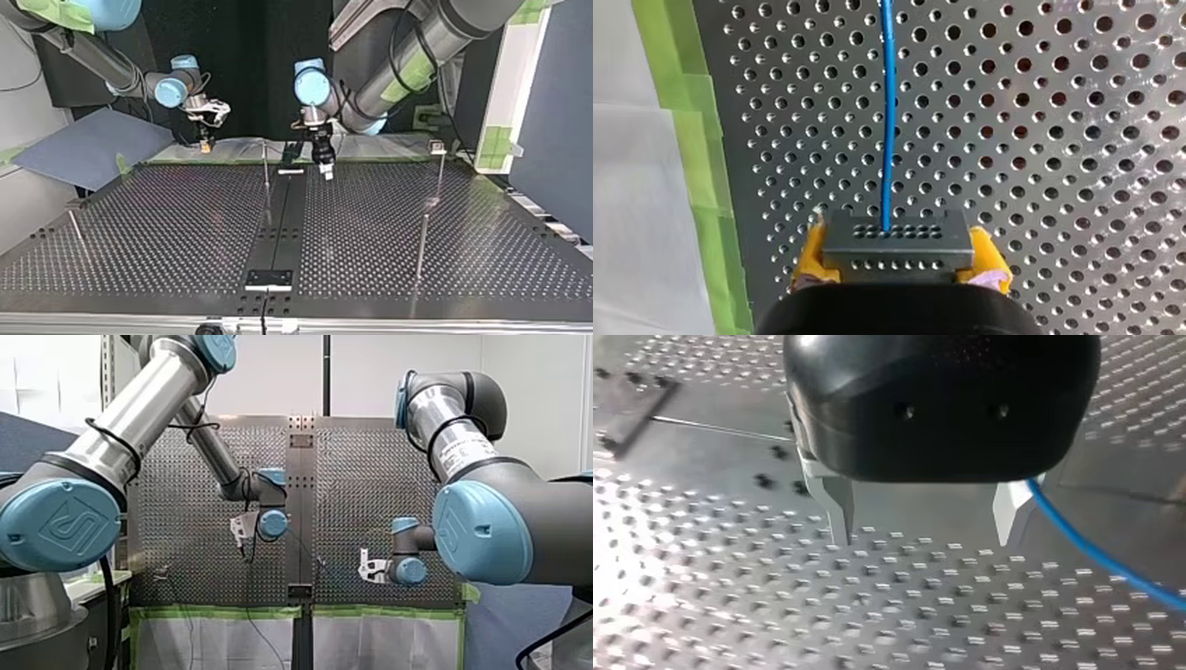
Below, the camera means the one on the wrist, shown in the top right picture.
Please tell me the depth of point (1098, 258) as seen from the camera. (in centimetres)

27.8 centimetres

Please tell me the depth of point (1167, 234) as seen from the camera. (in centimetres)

26.0 centimetres

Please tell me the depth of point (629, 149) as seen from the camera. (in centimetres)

35.2 centimetres

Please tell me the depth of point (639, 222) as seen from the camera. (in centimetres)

38.6 centimetres

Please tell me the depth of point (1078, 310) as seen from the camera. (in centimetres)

29.6 centimetres

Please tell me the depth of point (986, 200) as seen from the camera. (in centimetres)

28.2 centimetres

